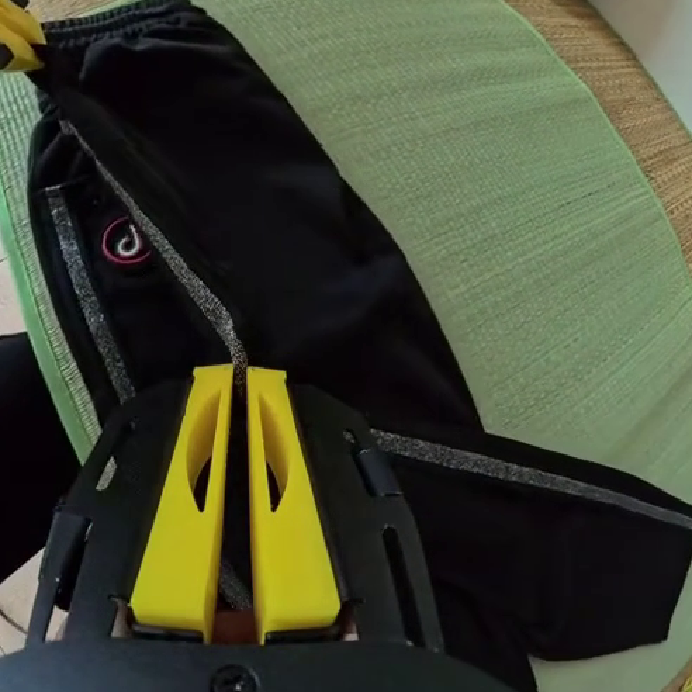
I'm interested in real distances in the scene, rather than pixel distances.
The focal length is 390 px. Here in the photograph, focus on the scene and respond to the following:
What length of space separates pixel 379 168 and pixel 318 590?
12.62 inches

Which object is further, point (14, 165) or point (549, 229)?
point (549, 229)

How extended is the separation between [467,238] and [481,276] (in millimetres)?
33

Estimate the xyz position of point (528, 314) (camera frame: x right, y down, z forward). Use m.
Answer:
(0.160, -0.029, 0.336)

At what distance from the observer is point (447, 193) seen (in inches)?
13.04

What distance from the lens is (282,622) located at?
0.055 meters

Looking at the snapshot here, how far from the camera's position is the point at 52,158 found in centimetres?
23.4

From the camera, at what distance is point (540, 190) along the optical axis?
0.363 m

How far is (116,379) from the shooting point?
0.226 metres

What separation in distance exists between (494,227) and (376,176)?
0.368 feet

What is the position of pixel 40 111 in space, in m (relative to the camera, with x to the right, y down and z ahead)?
(-0.250, -0.221, 0.244)

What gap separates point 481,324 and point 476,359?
1.15 inches

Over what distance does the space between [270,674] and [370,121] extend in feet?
1.224

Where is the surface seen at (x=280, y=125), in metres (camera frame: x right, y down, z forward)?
(-0.042, -0.173, 0.283)

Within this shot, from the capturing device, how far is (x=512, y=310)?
1.086ft

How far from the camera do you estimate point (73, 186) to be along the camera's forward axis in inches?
9.45

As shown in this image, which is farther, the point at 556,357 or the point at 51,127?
the point at 556,357

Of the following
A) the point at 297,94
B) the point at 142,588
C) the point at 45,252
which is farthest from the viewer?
the point at 297,94

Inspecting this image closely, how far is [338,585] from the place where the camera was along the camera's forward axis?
0.204 feet

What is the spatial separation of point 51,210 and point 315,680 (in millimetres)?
325

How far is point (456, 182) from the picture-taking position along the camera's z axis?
0.336m

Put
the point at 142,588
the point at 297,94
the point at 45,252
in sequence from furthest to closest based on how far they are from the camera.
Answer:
the point at 297,94 > the point at 45,252 > the point at 142,588

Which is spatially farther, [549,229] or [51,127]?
[549,229]
